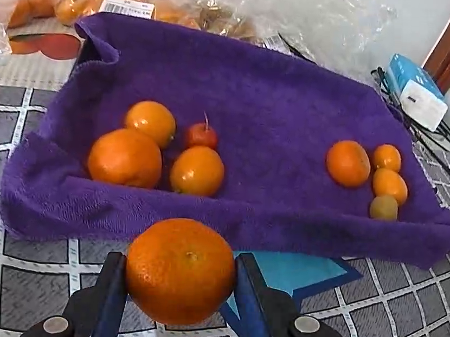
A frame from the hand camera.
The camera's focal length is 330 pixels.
Planning a pinch grasp on the large orange at (180, 273): how wide is it, in millimeters? No need to be exact. Answer in a sentence.
The breadth of the large orange at (180, 273) is about 36 mm.
how far between the large orange at (180, 273) and the small red apple at (199, 134)
(Unit: millimeters) No need to be exact. Answer in a sentence.
The Euclidean distance from the large orange at (180, 273) to the small red apple at (199, 134) measures 140 mm.
quick check: the large orange at (180, 273) or the purple towel at (277, 112) closer to cam? Answer in a sentence.
Of the large orange at (180, 273) and the purple towel at (277, 112), the shallower in depth is the large orange.
